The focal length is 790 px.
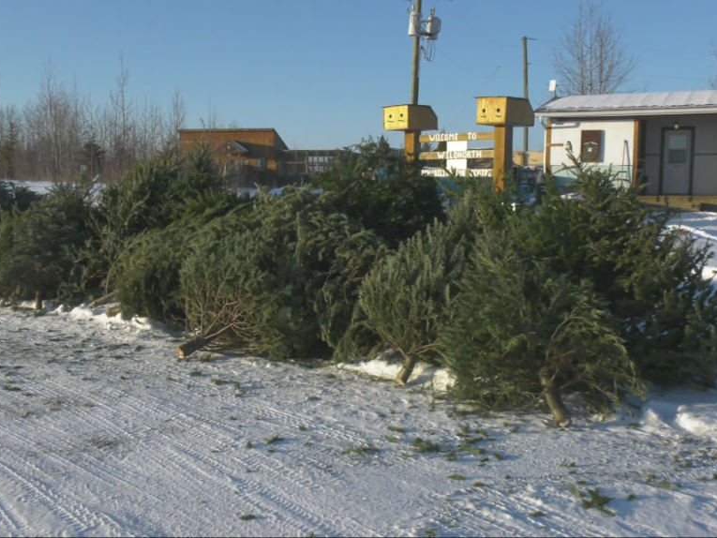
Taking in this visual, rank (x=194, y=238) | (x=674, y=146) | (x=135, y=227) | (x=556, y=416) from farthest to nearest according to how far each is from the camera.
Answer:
1. (x=674, y=146)
2. (x=135, y=227)
3. (x=194, y=238)
4. (x=556, y=416)

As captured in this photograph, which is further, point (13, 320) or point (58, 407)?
point (13, 320)

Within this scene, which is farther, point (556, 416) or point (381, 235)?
point (381, 235)

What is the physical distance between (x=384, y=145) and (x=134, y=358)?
3.88 metres

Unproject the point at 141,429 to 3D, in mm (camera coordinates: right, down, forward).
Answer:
(-1581, 1170, 5682)

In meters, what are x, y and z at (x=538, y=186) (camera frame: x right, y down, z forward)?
(4.09, -1.89, 18.29)

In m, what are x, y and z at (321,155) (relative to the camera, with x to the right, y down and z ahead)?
(-1.29, -3.90, 27.08)

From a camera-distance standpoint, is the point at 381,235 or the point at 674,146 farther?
the point at 674,146

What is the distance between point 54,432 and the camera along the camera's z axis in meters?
5.61

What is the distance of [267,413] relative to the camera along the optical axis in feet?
20.0

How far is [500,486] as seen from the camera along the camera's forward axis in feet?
15.2

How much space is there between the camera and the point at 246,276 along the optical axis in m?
7.89

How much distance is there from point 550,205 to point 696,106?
568 inches

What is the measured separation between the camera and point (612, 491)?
15.1 ft

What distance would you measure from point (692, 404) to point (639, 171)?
53.6 feet

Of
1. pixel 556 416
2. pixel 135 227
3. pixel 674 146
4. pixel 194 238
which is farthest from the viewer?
pixel 674 146

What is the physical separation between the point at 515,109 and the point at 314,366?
429 cm

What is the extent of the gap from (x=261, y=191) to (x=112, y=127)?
29.1 m

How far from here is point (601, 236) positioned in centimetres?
674

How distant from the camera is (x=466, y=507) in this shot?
4333 mm

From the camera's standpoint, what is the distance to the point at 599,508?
433 cm

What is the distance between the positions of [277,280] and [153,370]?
1.50 metres

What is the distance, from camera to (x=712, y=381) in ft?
20.4
